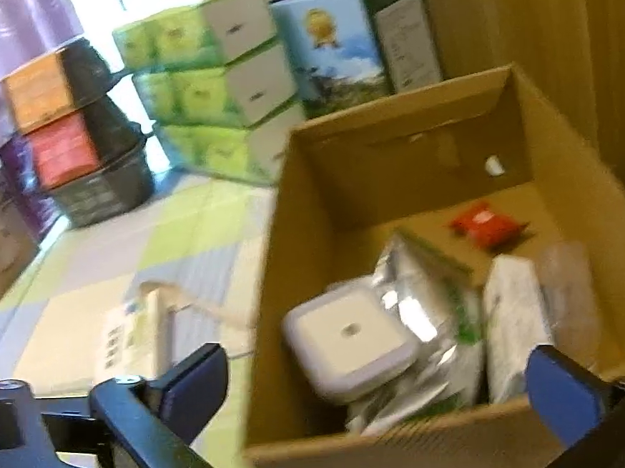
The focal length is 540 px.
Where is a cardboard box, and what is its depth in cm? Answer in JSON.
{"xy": [361, 40], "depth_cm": 59.2}
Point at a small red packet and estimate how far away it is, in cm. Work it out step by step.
Pixel: (488, 227)
Edges: (462, 212), (513, 241)
Span in pixels = sqrt((513 - 462)**2 + (241 - 212)**2) = 59 px
Actual span ~ 5.3 cm
Depth = focal length * actual span / span in pixels = 540 * 5.3 / 59 = 48.5 cm
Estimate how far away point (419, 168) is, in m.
0.502
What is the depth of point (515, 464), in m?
0.220
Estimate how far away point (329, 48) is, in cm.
62.5
